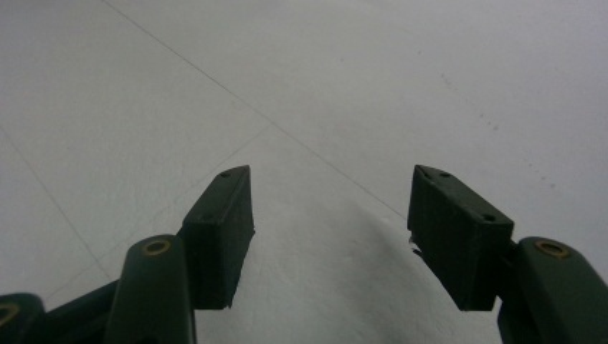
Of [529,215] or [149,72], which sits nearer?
[529,215]

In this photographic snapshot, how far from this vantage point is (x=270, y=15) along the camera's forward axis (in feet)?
0.673

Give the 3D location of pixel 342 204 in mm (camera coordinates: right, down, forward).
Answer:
(16, 14, 130)

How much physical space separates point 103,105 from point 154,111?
0.092ft

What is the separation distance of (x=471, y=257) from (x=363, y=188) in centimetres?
6.7

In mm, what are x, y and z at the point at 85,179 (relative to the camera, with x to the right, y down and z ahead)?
(-97, 4, 137)

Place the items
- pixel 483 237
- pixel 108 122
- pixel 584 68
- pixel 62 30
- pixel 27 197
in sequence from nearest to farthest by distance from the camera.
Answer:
pixel 483 237
pixel 27 197
pixel 108 122
pixel 584 68
pixel 62 30

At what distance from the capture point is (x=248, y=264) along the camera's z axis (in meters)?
0.117

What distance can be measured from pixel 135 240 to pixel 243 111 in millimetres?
77

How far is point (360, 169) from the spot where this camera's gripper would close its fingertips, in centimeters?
3.2

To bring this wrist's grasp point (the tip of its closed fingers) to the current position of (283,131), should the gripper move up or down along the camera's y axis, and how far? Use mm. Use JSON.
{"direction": "up", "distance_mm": 26}

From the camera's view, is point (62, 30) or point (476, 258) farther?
point (62, 30)

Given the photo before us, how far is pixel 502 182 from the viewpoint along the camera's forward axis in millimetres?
136

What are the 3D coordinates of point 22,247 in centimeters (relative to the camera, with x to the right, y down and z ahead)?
(-11.0, 3.0, 12.1)

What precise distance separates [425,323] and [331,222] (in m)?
0.048

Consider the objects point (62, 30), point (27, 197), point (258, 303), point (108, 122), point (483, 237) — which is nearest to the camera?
point (483, 237)

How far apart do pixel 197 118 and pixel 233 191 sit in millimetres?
88

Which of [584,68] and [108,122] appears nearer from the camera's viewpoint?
[108,122]

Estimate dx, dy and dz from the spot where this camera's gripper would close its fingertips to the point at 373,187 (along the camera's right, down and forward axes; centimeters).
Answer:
(2.1, 0.0, 2.2)

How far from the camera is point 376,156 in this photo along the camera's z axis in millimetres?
143

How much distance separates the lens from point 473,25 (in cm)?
19.8

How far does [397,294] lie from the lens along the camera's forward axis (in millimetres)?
111

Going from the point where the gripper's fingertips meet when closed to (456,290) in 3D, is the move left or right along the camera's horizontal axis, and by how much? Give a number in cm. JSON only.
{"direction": "right", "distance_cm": 2.8}

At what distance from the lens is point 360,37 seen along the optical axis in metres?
0.191

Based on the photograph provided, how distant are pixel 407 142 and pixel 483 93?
57 millimetres

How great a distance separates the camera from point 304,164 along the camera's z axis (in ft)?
0.462

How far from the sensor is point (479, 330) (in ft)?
0.344
